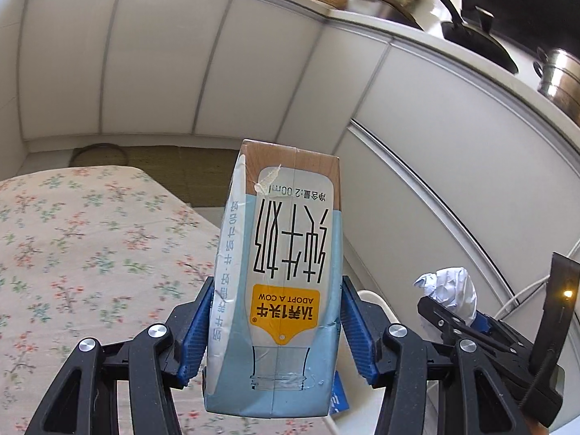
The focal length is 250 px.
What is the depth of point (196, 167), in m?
0.951
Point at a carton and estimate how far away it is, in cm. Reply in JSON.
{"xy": [273, 319], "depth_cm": 8.8}
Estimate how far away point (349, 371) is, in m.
0.483
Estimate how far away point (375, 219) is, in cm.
70.2
